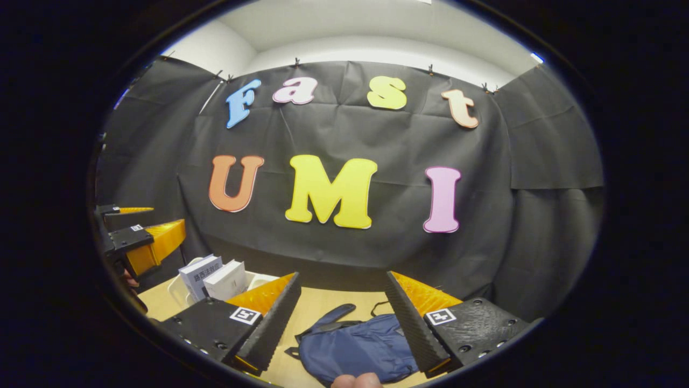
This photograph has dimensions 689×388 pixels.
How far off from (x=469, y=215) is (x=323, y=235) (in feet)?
2.228

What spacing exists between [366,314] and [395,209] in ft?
1.657

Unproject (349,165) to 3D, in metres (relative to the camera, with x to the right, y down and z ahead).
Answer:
(0.034, -0.216, 0.714)

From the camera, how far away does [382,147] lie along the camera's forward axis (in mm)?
701

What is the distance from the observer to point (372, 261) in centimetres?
72.0

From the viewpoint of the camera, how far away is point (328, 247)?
0.736 m

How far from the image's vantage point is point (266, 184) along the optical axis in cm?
74.3

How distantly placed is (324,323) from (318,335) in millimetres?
88

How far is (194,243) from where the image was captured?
729 mm

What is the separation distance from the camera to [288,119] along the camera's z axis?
0.736 metres

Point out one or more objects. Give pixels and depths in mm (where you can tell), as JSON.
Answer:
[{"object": "dark blue schoolbag", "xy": [356, 350]}, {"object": "wooden table", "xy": [329, 302], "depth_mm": 669}]

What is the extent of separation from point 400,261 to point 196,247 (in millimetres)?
1081

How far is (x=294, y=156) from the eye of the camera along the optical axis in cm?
74.3

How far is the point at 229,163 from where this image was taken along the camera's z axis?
708mm

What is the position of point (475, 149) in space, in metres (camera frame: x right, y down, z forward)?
(0.645, -0.335, 0.625)
